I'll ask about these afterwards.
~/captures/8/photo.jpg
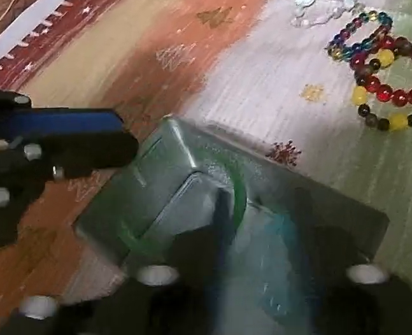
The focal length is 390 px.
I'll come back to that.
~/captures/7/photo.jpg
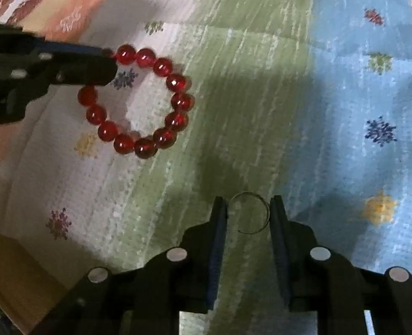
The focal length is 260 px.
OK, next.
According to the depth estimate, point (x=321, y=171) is 0.142 m from the camera.
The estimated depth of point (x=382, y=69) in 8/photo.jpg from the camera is 0.292 m.
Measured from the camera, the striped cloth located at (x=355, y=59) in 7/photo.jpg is 0.159 m away.
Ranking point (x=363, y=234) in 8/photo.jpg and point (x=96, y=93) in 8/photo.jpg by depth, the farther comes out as point (x=96, y=93) in 8/photo.jpg.
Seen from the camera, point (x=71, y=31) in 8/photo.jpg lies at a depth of 0.421 m.
